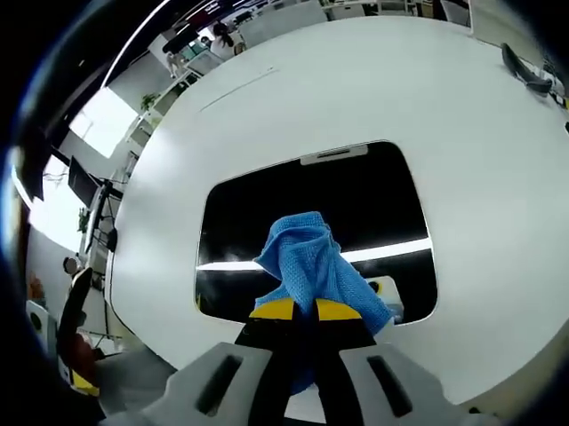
Q: Please verify whether the lens is less than 50 inches from the point at <199, 92>.
a) No b) Yes
A: b)
Q: Please verify whether the lens is less than 8 inches from the point at <383, 319>.
a) No b) Yes
A: b)
Q: Please verify whether the lens is less than 3 inches from the point at <389, 140>.
a) No b) Yes
A: a)
